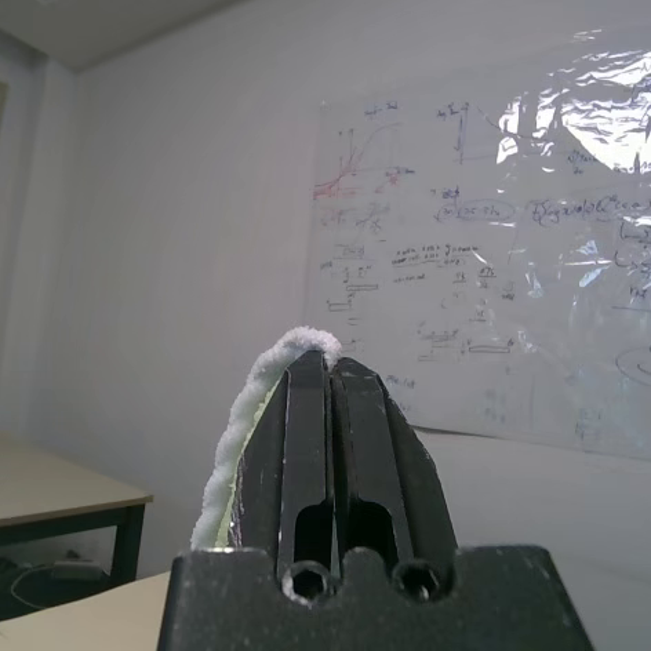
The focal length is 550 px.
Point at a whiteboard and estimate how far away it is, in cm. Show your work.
Pixel: (513, 247)
Edges: (511, 65), (511, 437)
Apparent span = 437 - 65 = 372 px
True span ~ 74.2 cm
Distance from the camera = focal length * true span / apparent span = 550 * 74.2 / 372 = 109.7 cm
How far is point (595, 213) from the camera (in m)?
0.968
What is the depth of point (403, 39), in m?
1.247
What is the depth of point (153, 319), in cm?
172.0
